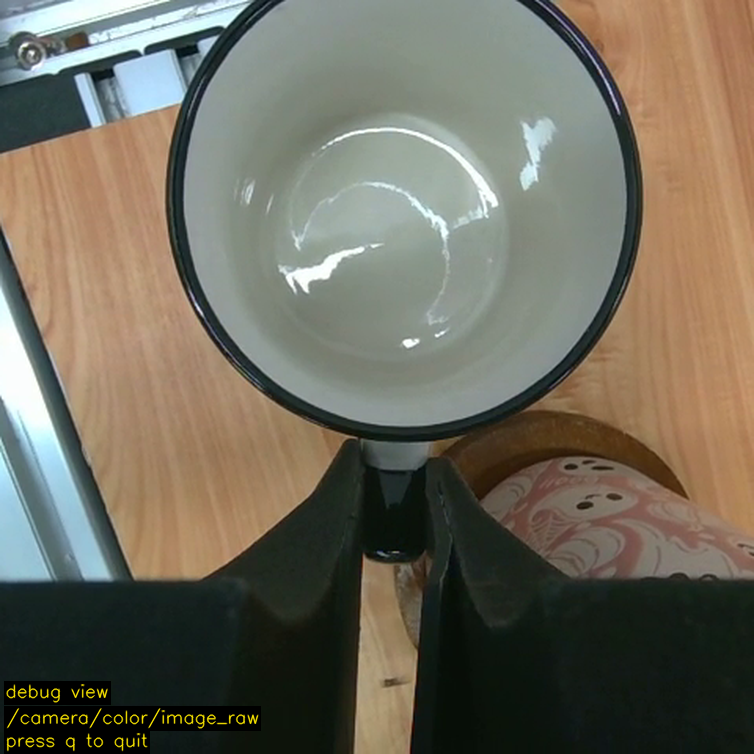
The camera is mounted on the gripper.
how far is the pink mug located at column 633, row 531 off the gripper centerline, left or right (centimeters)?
Right by 5.2cm
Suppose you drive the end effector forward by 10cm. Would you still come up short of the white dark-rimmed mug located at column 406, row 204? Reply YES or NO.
NO
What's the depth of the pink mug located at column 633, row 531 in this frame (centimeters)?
15.3cm
